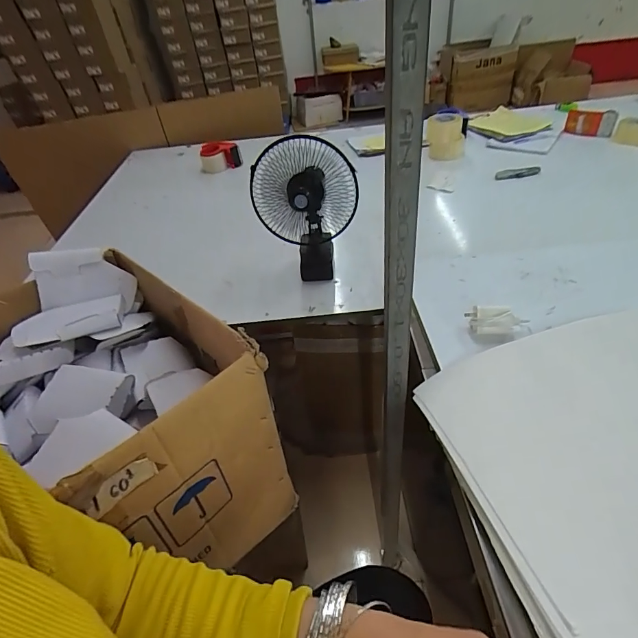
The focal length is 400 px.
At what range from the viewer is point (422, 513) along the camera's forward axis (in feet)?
3.94

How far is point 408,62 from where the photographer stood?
319mm

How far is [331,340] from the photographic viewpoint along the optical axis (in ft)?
3.69

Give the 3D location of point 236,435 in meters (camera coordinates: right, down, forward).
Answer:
(-0.093, 0.131, 0.449)

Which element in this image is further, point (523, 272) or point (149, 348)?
point (523, 272)

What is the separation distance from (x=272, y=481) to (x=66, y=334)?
14.36 inches

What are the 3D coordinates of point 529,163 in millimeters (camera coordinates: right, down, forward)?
(609, -448, 1157)

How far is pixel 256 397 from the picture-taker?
459 millimetres

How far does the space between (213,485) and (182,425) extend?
86 millimetres

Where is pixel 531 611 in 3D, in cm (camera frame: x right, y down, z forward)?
(20.8, 28.7, 39.3)

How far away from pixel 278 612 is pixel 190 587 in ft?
0.23

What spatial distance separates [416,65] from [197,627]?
451mm

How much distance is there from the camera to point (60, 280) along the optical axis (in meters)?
0.68

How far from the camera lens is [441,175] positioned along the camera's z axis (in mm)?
1198

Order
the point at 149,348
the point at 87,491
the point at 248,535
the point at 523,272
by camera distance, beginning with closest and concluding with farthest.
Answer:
the point at 87,491
the point at 248,535
the point at 149,348
the point at 523,272

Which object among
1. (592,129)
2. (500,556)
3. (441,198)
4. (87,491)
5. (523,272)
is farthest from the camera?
(592,129)

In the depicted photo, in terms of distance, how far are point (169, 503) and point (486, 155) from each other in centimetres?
125.8

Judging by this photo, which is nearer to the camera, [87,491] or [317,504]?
[87,491]

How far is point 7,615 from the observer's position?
0.563 feet

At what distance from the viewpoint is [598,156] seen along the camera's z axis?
1203 millimetres

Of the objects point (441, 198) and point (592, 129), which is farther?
point (592, 129)

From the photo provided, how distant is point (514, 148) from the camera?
123.6cm

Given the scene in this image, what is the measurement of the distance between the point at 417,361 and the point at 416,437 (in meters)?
0.67
